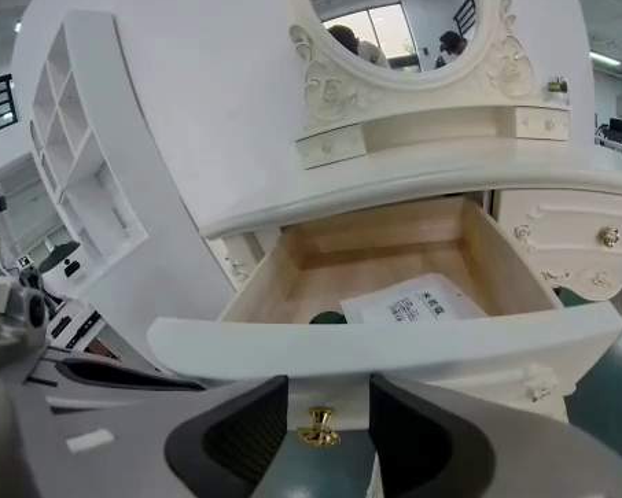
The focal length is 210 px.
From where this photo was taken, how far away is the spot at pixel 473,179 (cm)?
20.5 cm
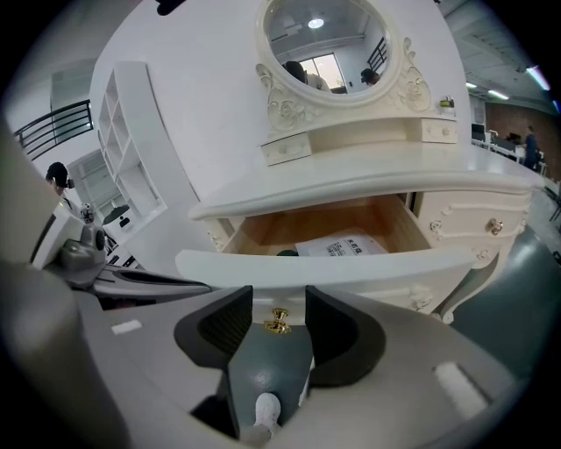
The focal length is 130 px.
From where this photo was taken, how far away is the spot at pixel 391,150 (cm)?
24.2 cm
